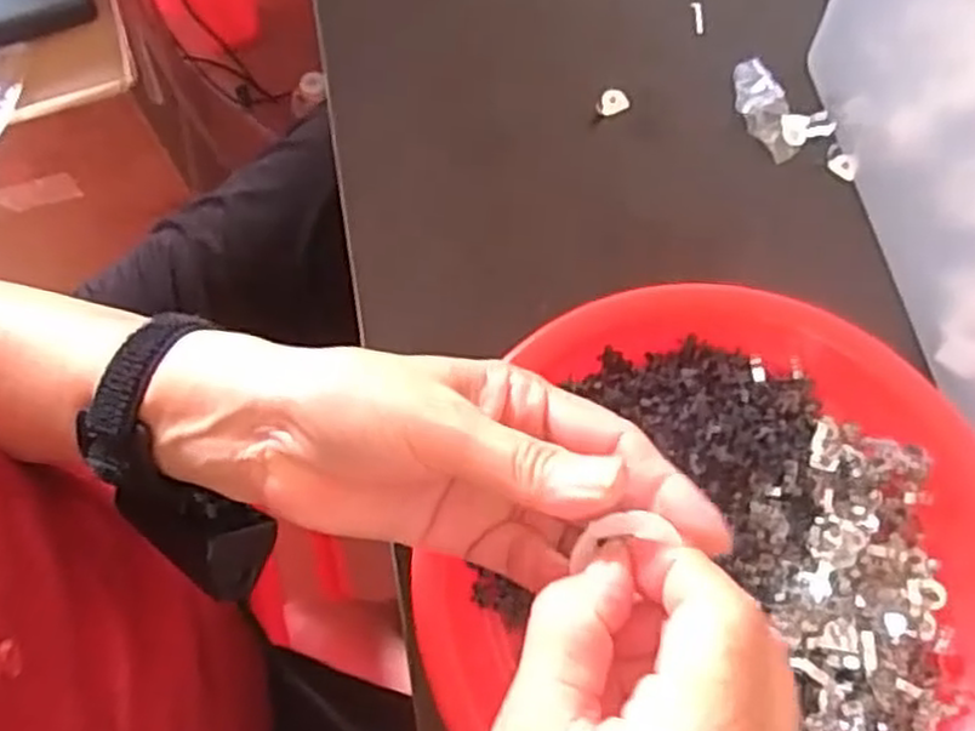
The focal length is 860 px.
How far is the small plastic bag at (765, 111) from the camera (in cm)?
40.6
